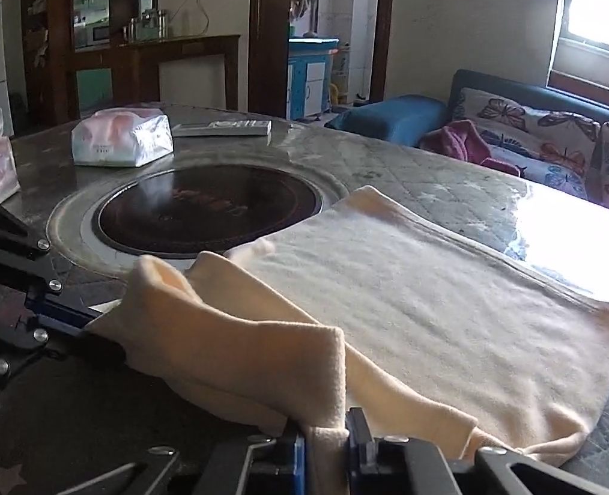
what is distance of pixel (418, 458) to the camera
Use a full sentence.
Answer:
From the lens, pixel (418, 458) is about 0.082 m away.
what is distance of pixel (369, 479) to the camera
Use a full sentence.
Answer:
From the lens, pixel (369, 479) is about 0.089 m away.
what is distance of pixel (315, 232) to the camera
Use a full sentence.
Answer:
From the lens, pixel (315, 232) is about 0.389 m away.
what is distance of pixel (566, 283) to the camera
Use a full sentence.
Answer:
From the lens, pixel (566, 283) is about 0.344 m away.
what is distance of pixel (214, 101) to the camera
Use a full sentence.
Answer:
From the lens, pixel (214, 101) is about 2.675 m away.
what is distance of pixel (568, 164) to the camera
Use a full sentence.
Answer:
From the lens, pixel (568, 164) is about 1.544 m away.
